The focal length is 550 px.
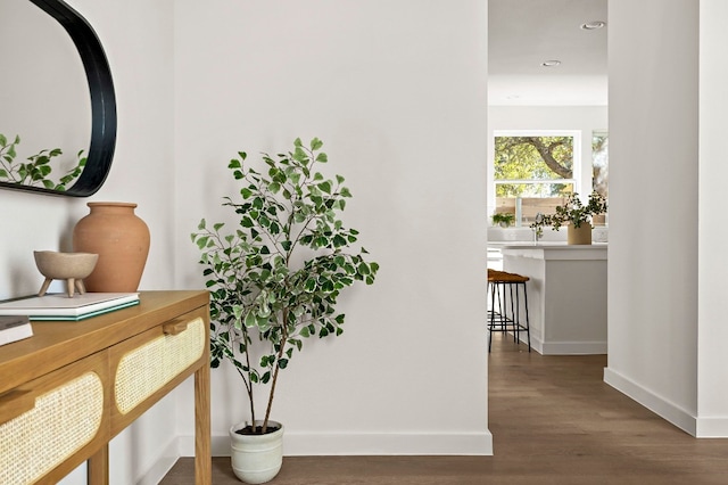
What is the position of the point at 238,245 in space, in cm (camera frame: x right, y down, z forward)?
(-54, 1, 235)

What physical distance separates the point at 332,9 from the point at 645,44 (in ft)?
6.40

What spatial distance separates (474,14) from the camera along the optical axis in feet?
8.43

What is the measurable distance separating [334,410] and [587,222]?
3299mm

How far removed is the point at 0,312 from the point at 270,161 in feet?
4.23

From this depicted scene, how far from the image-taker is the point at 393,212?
259 centimetres

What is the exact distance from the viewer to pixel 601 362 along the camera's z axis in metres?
4.36

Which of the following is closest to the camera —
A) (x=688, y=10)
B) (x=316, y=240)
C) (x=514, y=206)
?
(x=316, y=240)

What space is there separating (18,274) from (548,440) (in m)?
2.38

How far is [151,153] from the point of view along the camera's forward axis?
91.0 inches

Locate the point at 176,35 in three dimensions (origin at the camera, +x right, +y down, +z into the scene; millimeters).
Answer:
(-874, -965, 2576)

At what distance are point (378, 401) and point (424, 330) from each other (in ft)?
1.31

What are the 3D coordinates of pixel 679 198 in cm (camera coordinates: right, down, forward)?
(167, -23, 291)

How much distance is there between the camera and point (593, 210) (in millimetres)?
4738

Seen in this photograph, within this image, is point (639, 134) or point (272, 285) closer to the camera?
point (272, 285)

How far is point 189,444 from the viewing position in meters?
2.59

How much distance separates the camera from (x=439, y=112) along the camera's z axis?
2.58m

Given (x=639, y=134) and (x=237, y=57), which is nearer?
(x=237, y=57)

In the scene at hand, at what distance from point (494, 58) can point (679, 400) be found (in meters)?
4.07

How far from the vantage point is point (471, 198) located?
8.46 ft

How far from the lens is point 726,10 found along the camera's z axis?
8.91 feet

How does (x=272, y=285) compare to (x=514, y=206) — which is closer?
(x=272, y=285)

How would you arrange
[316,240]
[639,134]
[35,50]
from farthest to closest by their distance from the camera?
[639,134] > [316,240] > [35,50]
